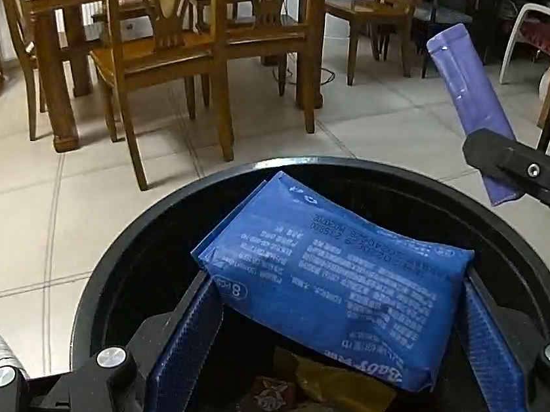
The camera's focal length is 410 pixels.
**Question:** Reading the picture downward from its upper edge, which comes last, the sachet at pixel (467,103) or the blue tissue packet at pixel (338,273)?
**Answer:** the blue tissue packet

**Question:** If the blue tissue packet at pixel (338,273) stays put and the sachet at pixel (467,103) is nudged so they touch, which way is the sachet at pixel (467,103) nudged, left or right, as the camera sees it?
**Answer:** left

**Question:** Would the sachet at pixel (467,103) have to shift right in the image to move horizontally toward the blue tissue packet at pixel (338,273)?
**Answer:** no

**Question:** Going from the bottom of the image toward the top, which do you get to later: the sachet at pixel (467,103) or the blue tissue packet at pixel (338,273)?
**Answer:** the sachet

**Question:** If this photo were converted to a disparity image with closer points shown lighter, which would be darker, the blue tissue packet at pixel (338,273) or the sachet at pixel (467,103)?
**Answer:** the sachet

